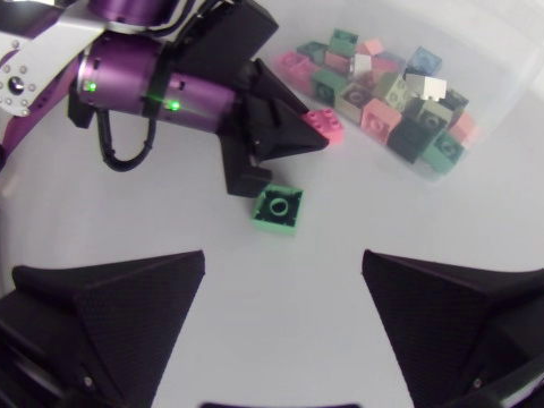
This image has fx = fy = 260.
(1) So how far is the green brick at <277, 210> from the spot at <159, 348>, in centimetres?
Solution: Roughly 13.4 cm in a straight line.
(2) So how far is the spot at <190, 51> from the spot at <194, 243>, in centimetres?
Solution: Roughly 14.4 cm in a straight line.
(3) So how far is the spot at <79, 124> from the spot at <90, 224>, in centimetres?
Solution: Roughly 12.3 cm in a straight line.
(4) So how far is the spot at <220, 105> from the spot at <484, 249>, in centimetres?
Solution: Roughly 24.6 cm in a straight line.
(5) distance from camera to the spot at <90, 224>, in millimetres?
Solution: Somewhere near 223 mm.
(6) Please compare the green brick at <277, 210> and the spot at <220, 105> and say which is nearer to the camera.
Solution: The spot at <220, 105> is in front.
